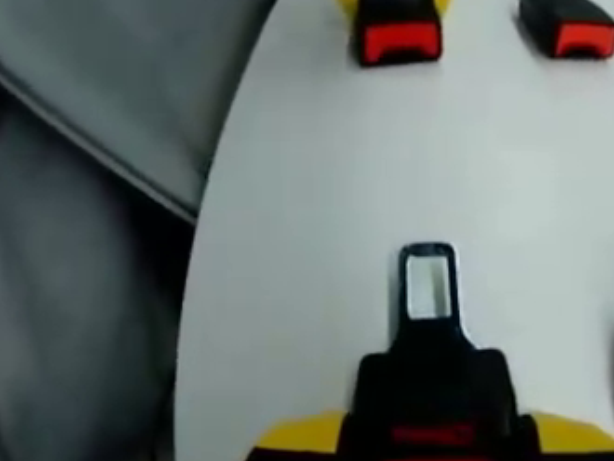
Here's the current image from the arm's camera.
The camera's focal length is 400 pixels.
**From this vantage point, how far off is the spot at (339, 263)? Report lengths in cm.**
about 16.1 cm

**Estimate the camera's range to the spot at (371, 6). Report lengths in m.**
about 0.216 m

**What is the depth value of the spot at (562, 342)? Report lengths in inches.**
about 4.6 in

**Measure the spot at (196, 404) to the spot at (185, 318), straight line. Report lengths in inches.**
about 1.5 in

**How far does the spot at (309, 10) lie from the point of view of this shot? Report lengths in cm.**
about 29.4 cm

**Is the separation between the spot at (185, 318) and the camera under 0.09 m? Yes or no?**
no

